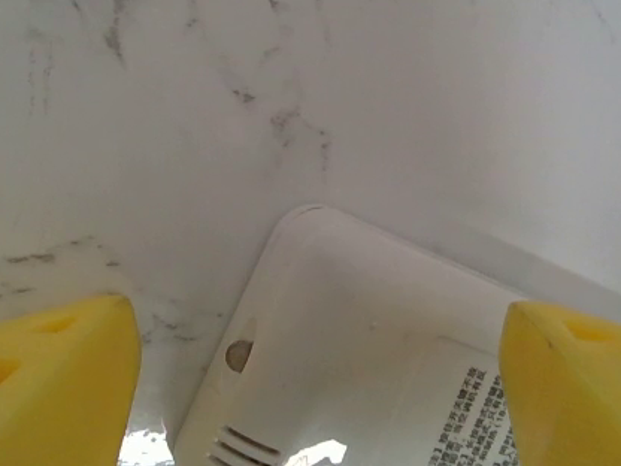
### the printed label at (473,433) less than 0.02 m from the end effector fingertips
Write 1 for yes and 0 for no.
0

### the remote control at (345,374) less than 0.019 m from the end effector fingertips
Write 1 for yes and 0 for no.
1

